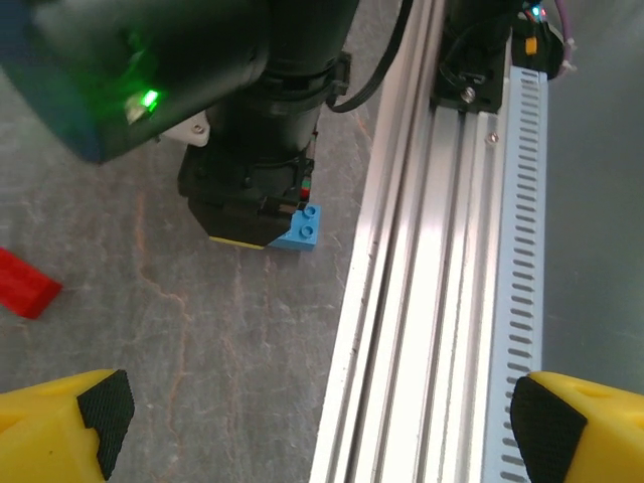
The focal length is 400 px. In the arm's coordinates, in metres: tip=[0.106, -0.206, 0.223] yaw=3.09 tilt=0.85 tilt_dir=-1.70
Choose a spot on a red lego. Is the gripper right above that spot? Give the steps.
Red lego: pixel (27, 291)
Where the gripper would land: (304, 400)
Offset right in the image ≈ -0.206 m
Offset up in the image ≈ 0.075 m
Image right, in the arm's axes = (cos(yaw), sin(yaw)) = (cos(3.09), sin(3.09)) = (-0.999, 0.052)
Image up, in the arm's axes = (-sin(yaw), cos(yaw)) = (-0.052, -0.999)
Move = offset right · image right + offset up · image up = -0.206 · (-0.999, 0.052) + 0.075 · (-0.052, -0.999) = (0.202, -0.086) m
New position = tip + move = (0.106, -0.206) + (0.202, -0.086) = (0.308, -0.292) m
Length of the move = √(0.202² + (-0.086)²) = 0.220 m
Lined up (within 0.02 m)? 0.220 ≥ 0.02, so no
